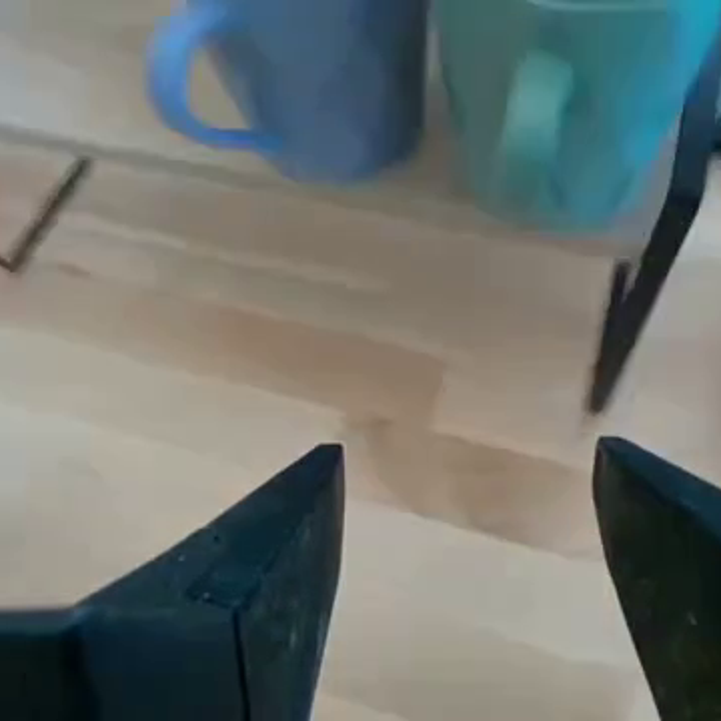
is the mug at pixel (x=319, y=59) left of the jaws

Yes

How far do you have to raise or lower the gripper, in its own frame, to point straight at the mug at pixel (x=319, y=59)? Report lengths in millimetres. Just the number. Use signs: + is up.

73

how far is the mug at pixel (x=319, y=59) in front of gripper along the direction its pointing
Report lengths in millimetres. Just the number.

126

